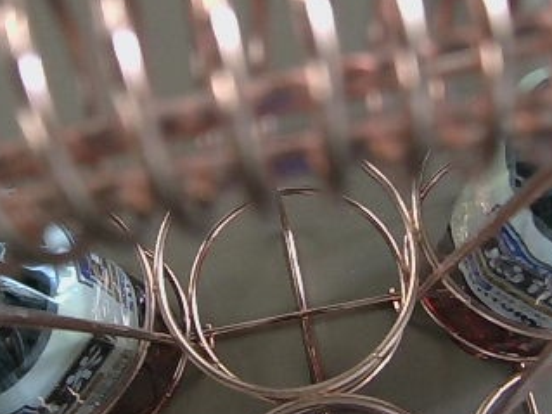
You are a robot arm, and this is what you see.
<question>what depth is the spot at pixel (x=360, y=238) at
(Unit: inches) Leave out the unit.</question>
<answer>15</answer>
<question>Estimate, in the real 3D scene, the distance from the spot at pixel (x=331, y=151) to the spot at pixel (x=298, y=231). (Unit: inches) Leave out the unit.</question>
<answer>12</answer>
<question>Find the distance between the spot at pixel (x=331, y=151) and the camera. (Unit: inches) Leave out the unit.</question>
<answer>3</answer>
<question>Report the depth value at the spot at pixel (x=298, y=231). (Unit: inches) Leave out the unit.</question>
<answer>15</answer>
<question>please estimate depth for the spot at pixel (x=21, y=378)
(Unit: inches) Leave out the unit.</question>
<answer>8</answer>
<question>Is the spot at pixel (x=52, y=314) farther from the camera than the spot at pixel (x=231, y=226)? (yes/no)</question>
<answer>no</answer>
